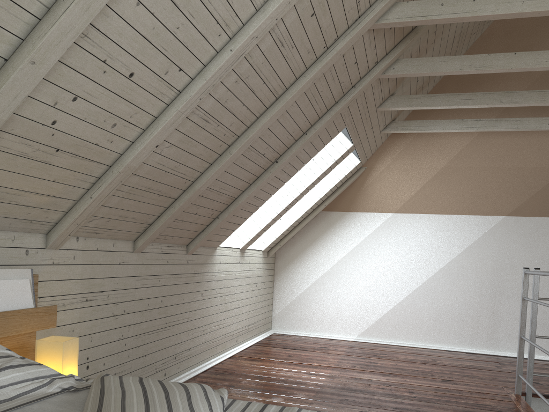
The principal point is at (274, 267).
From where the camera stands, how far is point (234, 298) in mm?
3820

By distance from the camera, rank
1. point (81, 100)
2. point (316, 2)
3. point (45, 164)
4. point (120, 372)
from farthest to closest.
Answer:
point (120, 372)
point (316, 2)
point (45, 164)
point (81, 100)

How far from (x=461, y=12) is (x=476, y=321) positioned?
312cm

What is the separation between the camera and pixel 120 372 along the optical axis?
2.32 meters

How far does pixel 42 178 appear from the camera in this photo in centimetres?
151

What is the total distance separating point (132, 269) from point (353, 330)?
9.51ft

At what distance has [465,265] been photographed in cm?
447

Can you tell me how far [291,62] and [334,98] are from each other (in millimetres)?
711

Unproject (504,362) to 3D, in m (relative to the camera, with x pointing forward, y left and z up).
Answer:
(4.07, -1.98, -0.82)

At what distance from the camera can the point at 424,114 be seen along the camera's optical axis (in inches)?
158

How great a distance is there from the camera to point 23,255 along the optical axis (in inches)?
66.4

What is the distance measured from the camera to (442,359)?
407 cm

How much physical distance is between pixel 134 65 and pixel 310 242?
3591mm

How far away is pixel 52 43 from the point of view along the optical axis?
1.09 metres

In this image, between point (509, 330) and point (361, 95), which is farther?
point (509, 330)

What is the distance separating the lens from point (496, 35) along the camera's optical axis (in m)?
3.53

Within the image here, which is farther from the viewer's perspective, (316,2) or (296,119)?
(296,119)

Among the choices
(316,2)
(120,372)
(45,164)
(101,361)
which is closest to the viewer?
(45,164)

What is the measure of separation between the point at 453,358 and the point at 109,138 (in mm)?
3556

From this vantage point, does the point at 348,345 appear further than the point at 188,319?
Yes

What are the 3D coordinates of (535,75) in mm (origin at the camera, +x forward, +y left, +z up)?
(3627, -2011, 1476)

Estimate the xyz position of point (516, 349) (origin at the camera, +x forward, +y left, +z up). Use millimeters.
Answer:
(4361, -2239, -760)

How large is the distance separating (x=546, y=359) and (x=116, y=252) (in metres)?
3.91
